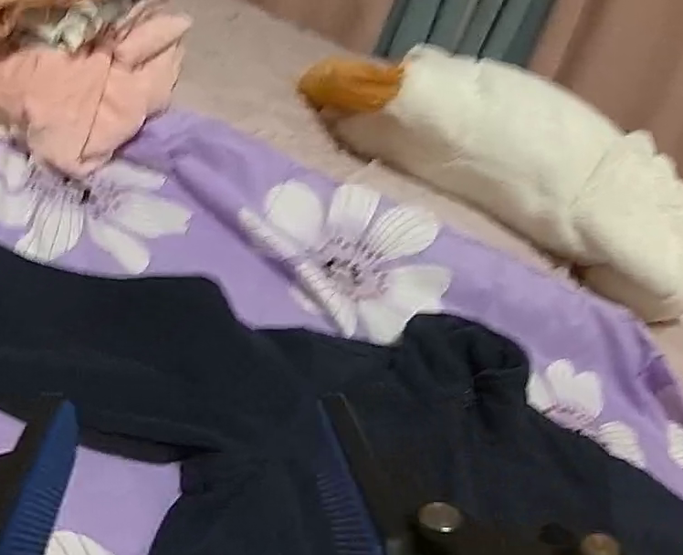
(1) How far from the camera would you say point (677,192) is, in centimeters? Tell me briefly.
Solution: In this image, the depth of point (677,192) is roughly 66.9 centimeters.
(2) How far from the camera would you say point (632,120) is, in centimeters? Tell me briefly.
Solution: In this image, the depth of point (632,120) is roughly 122.4 centimeters.
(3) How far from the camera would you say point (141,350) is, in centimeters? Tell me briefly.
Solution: In this image, the depth of point (141,350) is roughly 34.9 centimeters.
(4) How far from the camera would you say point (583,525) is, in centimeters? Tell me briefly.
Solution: In this image, the depth of point (583,525) is roughly 40.1 centimeters.
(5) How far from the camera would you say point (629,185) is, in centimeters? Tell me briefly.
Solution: In this image, the depth of point (629,185) is roughly 63.3 centimeters.
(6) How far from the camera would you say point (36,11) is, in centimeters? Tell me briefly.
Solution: In this image, the depth of point (36,11) is roughly 46.8 centimeters.
